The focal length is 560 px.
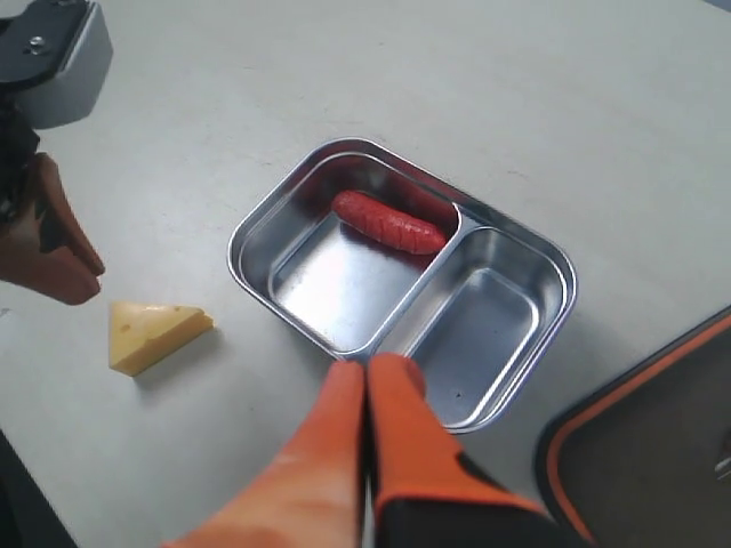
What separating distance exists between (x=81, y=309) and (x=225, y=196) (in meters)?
0.150

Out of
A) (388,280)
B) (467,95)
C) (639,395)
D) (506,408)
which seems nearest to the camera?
(506,408)

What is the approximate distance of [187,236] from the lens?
489 millimetres

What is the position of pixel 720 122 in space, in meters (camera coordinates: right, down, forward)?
(0.304, -0.109, 0.485)

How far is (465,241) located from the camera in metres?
0.406

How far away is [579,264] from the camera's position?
1.431 ft

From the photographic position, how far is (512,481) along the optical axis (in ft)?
1.202

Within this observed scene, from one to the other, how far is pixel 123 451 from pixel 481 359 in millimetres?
263

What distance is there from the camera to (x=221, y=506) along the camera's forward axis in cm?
37.9

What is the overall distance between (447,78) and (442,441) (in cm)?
50.6

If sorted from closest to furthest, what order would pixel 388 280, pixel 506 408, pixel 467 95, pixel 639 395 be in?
pixel 506 408
pixel 639 395
pixel 388 280
pixel 467 95

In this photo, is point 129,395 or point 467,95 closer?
point 129,395

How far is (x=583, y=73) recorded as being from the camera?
0.528 meters

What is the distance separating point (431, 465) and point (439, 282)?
0.336 metres

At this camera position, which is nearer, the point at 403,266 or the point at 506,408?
the point at 506,408

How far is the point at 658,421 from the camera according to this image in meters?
0.371

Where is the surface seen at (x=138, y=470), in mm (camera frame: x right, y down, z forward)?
(-157, 154, 396)

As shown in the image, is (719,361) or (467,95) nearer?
(719,361)

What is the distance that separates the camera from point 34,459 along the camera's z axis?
40.9 cm

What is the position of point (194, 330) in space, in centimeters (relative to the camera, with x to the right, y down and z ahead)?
(-12.9, 6.1, 43.1)

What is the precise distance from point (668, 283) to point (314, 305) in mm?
266

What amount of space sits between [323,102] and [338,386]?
0.478 m

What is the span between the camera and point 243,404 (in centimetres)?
41.1
